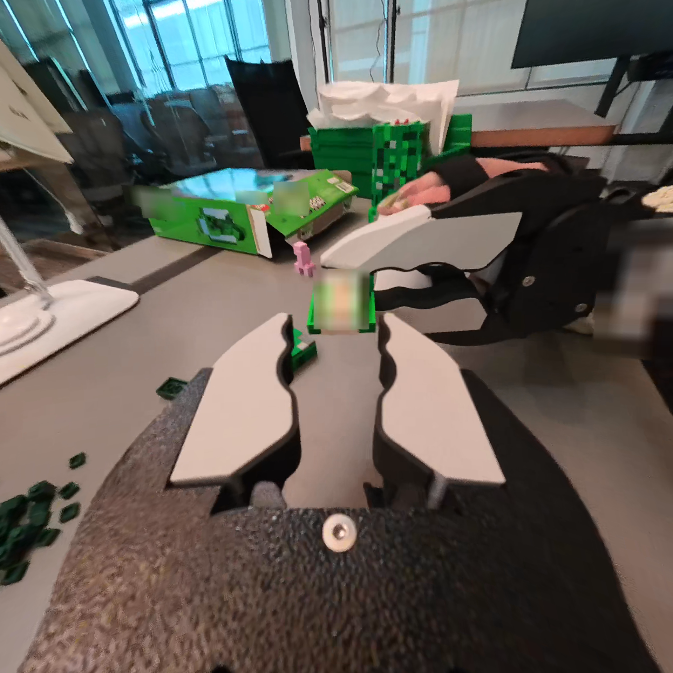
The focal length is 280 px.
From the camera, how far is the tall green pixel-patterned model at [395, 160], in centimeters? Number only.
36.6

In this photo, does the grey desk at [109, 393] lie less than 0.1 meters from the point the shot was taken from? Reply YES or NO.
NO.

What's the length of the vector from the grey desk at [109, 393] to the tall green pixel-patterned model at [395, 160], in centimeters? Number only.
40.5

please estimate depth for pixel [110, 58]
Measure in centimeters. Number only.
414.4

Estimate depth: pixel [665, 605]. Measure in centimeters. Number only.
11.9

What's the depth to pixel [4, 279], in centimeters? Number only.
211.4

